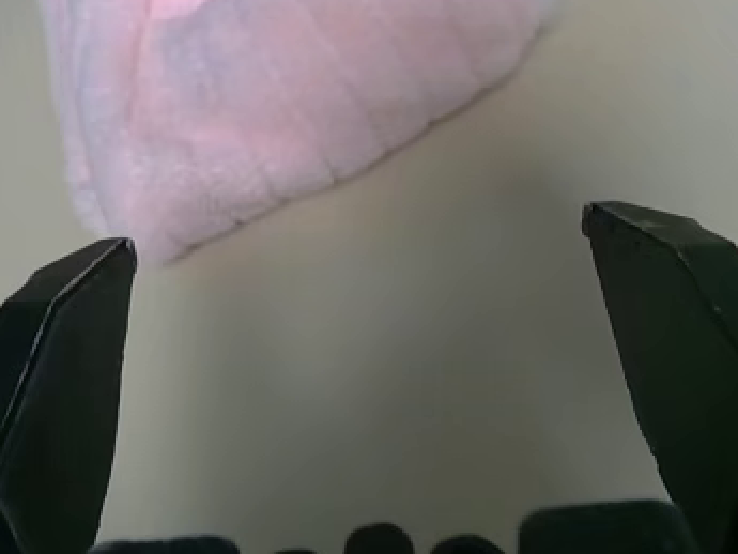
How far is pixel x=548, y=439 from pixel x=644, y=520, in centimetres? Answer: 11.2
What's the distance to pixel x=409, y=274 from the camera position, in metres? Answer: 0.192
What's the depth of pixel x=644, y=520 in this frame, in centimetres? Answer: 6.8
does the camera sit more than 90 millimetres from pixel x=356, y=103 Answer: yes
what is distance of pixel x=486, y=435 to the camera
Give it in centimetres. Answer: 17.9
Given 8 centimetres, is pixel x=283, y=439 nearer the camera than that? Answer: no
